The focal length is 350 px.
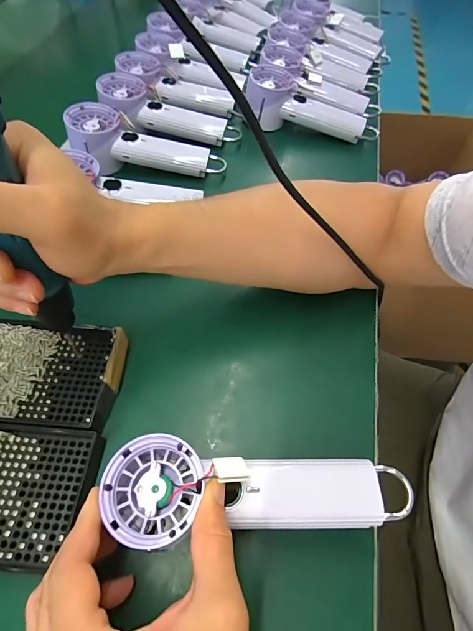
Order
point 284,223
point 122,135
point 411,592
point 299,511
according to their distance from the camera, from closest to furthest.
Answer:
point 299,511 < point 284,223 < point 411,592 < point 122,135

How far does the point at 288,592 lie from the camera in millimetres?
251

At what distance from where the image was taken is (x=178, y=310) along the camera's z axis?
36.1 centimetres

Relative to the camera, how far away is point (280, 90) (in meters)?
0.493

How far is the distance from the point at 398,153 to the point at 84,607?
1.437 m

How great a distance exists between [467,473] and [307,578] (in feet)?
0.597

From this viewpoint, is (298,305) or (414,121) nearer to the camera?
(298,305)

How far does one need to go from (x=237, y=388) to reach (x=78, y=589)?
17.5cm

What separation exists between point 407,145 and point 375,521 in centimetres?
132.7

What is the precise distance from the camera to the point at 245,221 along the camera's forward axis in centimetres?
25.5

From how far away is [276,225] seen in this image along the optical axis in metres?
0.258

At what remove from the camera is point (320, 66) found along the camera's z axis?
0.569 metres

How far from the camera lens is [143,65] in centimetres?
52.1

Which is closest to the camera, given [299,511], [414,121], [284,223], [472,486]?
[299,511]

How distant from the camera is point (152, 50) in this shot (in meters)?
0.551

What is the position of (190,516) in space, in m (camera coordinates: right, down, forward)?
(-0.027, 0.117, 0.207)

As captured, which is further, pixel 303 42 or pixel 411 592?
pixel 303 42

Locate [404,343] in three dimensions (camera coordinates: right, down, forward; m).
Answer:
(0.418, 0.070, 0.880)

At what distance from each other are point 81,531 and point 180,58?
616 millimetres

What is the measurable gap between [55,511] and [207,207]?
0.235 meters

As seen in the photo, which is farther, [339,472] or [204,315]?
[204,315]

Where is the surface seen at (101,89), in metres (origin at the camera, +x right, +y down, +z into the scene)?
(-0.178, -0.297, 0.466)

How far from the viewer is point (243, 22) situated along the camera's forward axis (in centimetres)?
66.5
